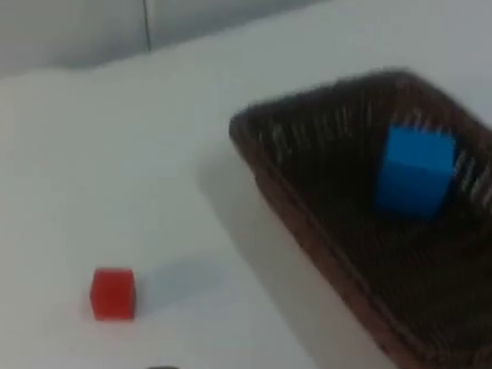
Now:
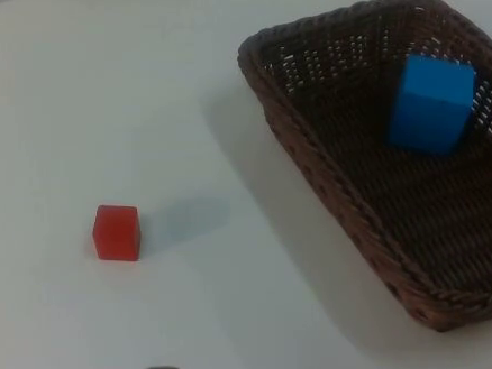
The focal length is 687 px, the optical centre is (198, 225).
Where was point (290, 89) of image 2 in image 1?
[279, 158]
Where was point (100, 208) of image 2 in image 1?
[97, 271]
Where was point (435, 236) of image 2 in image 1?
[422, 297]
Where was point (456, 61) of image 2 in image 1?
[436, 131]
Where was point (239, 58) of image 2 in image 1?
[230, 131]
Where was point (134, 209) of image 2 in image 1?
[130, 271]
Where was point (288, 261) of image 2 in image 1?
[280, 323]
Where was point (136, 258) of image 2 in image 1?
[132, 318]
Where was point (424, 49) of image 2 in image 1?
[405, 121]
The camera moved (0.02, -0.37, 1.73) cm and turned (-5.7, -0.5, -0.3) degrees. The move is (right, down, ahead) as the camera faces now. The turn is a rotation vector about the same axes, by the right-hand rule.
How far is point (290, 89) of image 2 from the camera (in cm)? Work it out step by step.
Match in image 1: (279, 158)
Lens distortion: small
Without the rotation = (279, 158) rotated by (5.7, 0.5, 0.3) degrees = (287, 88)
Parallax in x = 287 - 290 = -3 px, too small to triangulate
Estimated depth ≈ 57.9 cm
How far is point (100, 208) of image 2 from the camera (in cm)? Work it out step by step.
Match in image 1: (97, 271)
Lens distortion: small
Without the rotation = (97, 271) rotated by (5.7, 0.5, 0.3) degrees = (103, 202)
Parallax in y = 202 - 208 = -6 px, too small to triangulate
Estimated depth ≈ 49.2 cm
